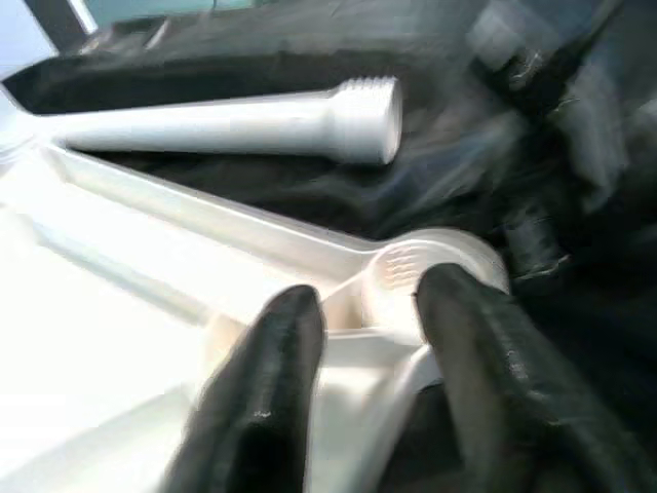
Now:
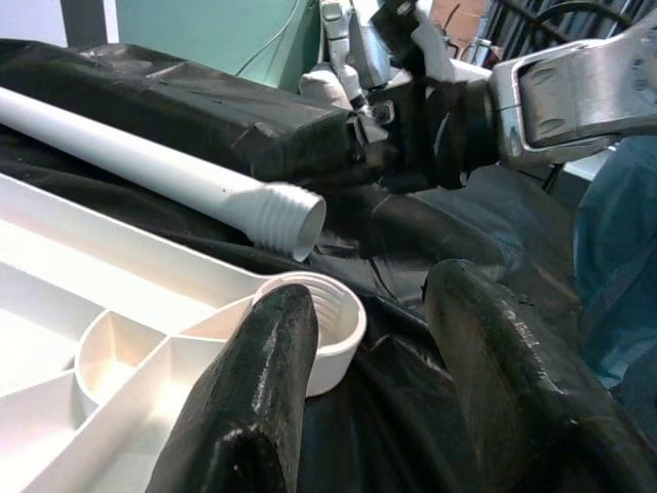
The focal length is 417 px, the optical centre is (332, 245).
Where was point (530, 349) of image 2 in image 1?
on the gripper
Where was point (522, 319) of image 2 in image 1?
on the gripper
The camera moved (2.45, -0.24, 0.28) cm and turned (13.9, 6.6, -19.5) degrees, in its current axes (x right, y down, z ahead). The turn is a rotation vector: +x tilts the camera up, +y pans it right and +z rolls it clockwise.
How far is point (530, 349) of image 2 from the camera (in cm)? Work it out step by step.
Match in image 1: it moves with the camera, so can't triangulate
Depth by eye: about 6.3 cm
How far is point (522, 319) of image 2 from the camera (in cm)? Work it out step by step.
Match in image 1: it moves with the camera, so can't triangulate
Depth by eye: about 7.0 cm
